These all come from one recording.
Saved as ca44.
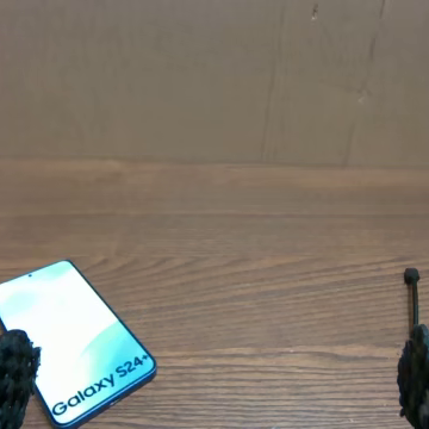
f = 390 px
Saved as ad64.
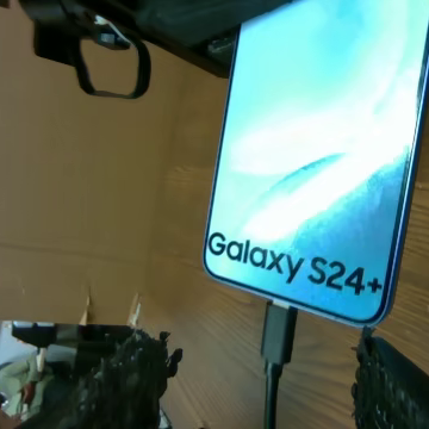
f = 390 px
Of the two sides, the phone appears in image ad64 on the right.
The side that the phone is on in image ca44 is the left.
